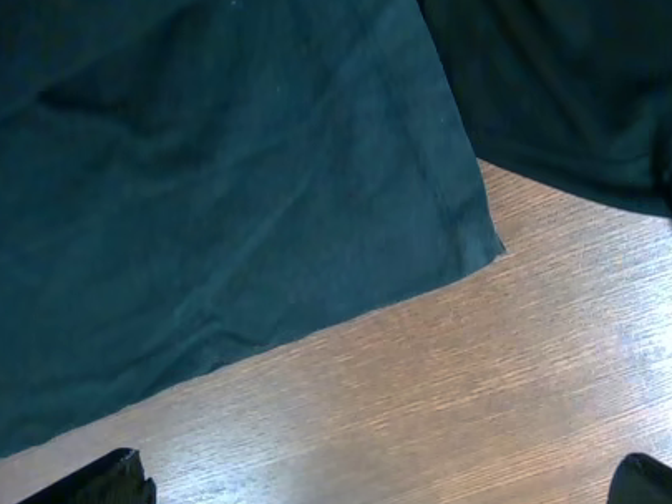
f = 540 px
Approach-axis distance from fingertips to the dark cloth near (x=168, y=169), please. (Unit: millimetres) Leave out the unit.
204
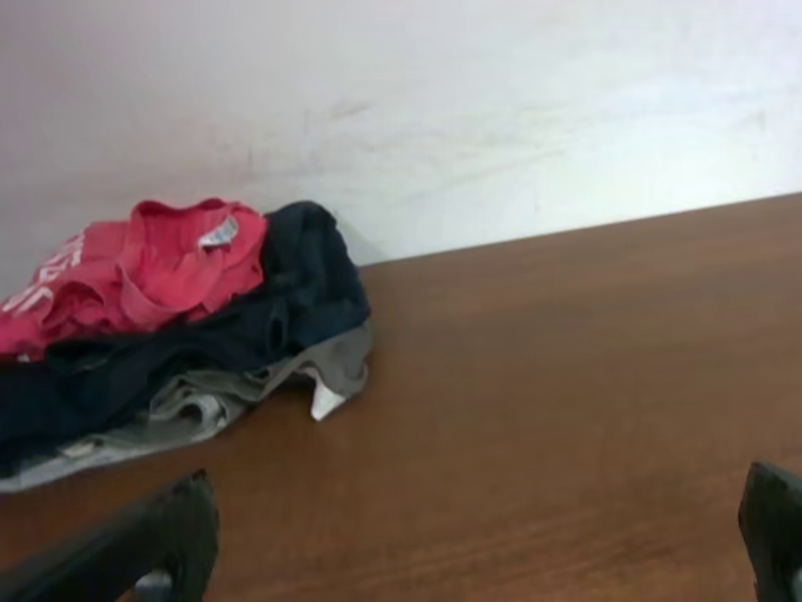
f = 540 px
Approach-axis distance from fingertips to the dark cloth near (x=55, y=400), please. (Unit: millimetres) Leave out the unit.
228
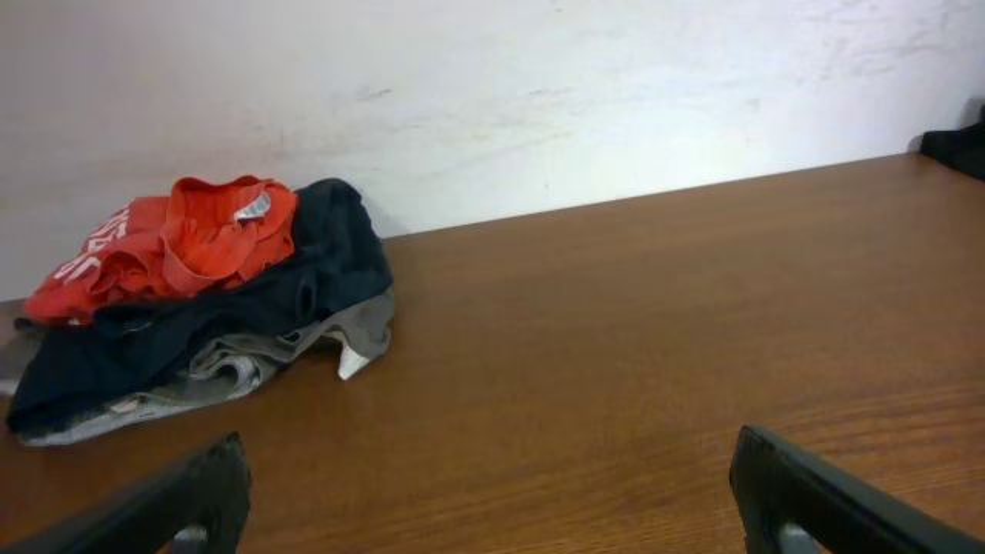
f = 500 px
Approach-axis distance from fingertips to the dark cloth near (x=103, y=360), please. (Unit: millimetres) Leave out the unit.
231
